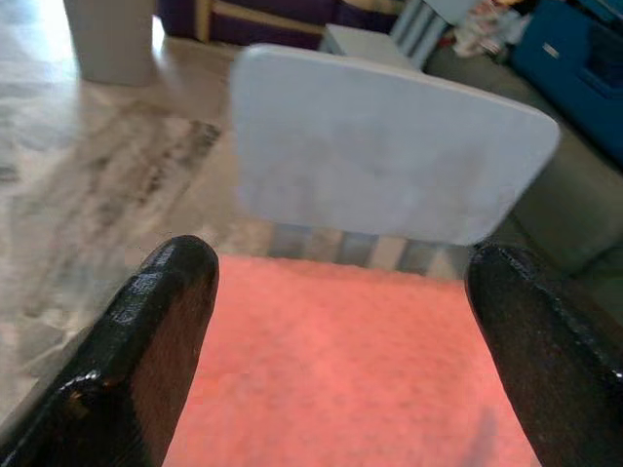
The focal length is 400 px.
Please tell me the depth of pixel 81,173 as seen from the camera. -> 105.7 centimetres
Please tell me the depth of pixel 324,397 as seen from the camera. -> 34.9 centimetres
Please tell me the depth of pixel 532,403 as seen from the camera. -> 7.4 centimetres
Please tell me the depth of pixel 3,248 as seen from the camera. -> 87.6 centimetres
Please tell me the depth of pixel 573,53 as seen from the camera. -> 95.2 centimetres
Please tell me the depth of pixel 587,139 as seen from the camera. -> 91.2 centimetres
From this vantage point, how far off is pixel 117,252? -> 93.5 centimetres
